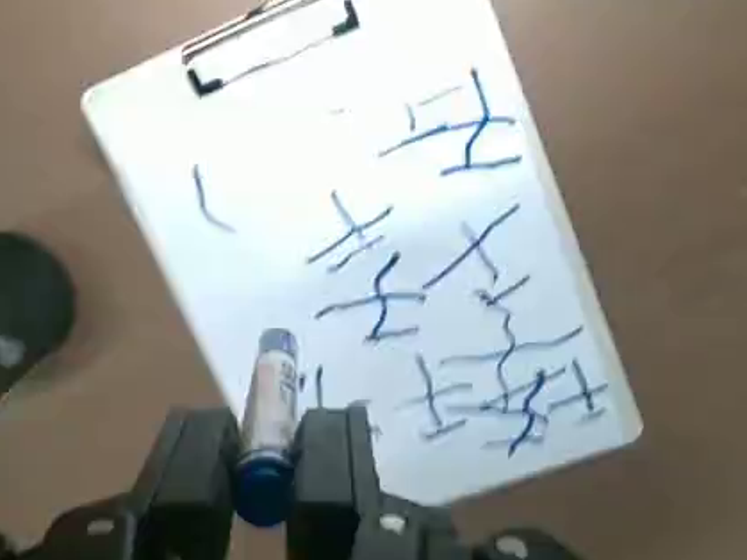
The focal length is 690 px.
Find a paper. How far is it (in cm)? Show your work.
Pixel: (362, 204)
Edges: (265, 5), (489, 491)
Size in the image = √((489 - 265)² + (491 - 5)²) = 535 px
Physical size ≈ 31.0 cm
Depth = focal length · physical size / size in the image = 690 · 31.0 / 535 = 40.0 cm
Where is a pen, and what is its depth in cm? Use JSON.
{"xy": [268, 418], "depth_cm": 14.6}
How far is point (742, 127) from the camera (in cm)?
35.7
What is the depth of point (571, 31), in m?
0.352
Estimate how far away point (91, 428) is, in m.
0.431
